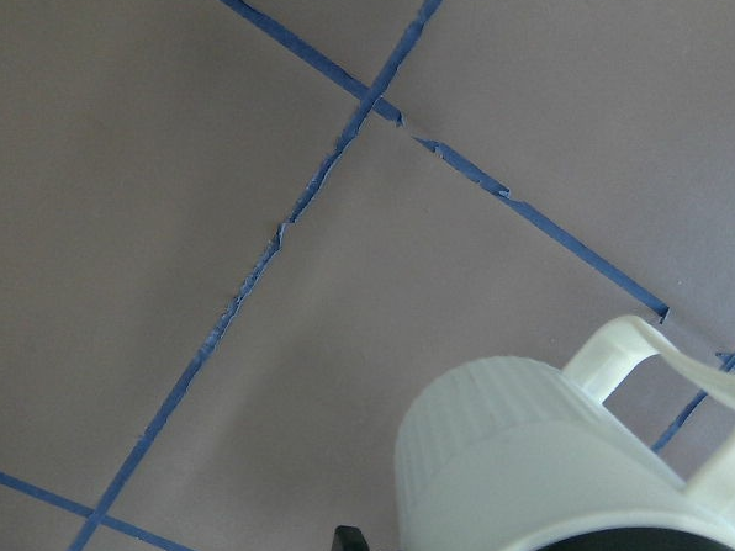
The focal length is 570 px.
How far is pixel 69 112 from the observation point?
37.1 cm

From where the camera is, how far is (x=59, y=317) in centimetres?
41.2

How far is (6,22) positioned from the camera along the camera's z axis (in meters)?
0.351

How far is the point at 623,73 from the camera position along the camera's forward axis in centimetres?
41.0

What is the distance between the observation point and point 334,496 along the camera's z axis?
493 mm

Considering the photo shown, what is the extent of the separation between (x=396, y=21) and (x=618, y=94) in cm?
17.0

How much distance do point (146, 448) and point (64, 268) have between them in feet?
0.510

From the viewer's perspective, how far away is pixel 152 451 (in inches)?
17.95

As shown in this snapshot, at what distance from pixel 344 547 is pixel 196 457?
361 millimetres

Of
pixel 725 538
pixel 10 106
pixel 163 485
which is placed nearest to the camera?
pixel 725 538

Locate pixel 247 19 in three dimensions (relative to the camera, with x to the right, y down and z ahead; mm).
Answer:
(-77, -164, 368)

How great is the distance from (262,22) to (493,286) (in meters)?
0.252

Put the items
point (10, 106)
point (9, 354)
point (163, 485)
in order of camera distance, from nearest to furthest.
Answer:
point (10, 106) < point (9, 354) < point (163, 485)

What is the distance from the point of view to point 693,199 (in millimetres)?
449

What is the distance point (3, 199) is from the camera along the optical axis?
0.382 metres

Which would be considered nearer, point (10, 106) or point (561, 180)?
point (10, 106)

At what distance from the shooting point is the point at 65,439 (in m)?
0.442

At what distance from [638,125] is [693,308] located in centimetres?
16.8

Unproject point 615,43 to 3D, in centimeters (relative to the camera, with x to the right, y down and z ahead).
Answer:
(17.5, -16.3, 40.3)

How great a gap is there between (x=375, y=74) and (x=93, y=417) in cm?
33.0

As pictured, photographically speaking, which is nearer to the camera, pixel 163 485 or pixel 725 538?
pixel 725 538

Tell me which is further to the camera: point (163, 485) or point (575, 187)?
point (163, 485)

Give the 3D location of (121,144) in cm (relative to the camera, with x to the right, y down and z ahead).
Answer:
(-16.3, -8.7, 38.2)
